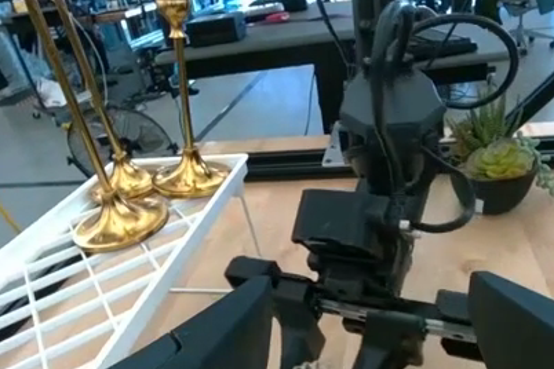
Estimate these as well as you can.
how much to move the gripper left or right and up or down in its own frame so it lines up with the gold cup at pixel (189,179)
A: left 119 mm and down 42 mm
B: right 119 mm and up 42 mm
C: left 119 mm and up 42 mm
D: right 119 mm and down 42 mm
A

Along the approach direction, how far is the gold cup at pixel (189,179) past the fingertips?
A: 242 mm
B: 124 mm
A

